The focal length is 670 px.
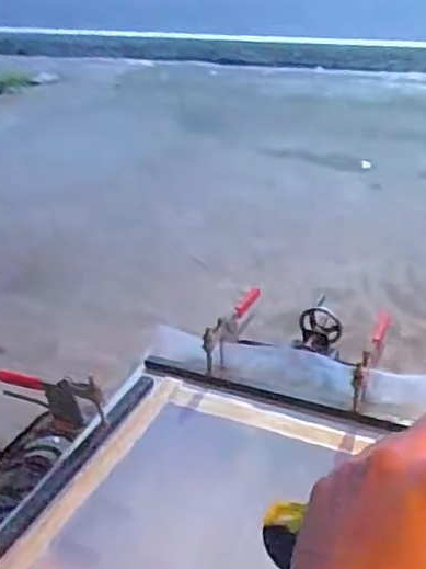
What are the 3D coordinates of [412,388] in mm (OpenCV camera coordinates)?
(414, 216, 1362)

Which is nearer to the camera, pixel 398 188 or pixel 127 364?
pixel 127 364

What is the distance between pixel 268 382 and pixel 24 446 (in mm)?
473

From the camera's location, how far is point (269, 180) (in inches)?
96.49

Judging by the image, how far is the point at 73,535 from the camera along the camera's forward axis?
3.481 ft

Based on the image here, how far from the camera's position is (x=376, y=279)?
5.980 feet

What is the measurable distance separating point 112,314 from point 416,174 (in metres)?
1.26

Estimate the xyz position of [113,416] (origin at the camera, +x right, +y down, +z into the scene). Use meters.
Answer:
(-0.189, 0.249, 1.250)

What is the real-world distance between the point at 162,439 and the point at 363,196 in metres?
1.38

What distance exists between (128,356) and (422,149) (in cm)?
149.2

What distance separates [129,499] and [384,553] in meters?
0.94

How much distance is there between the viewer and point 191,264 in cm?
195.9

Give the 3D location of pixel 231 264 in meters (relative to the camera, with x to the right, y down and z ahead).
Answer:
(0.053, -0.056, 1.915)

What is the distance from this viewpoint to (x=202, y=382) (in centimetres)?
131.5

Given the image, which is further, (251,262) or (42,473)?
(251,262)

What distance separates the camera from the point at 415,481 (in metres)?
0.27

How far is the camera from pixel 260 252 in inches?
75.45

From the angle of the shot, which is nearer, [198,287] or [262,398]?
[262,398]

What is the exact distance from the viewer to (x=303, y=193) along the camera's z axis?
234.6 centimetres

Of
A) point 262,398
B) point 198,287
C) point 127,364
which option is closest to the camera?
point 262,398

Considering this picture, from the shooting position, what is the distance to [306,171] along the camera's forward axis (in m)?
2.50

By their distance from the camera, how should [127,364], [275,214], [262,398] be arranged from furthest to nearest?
[275,214]
[127,364]
[262,398]

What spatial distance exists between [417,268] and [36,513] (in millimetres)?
1275
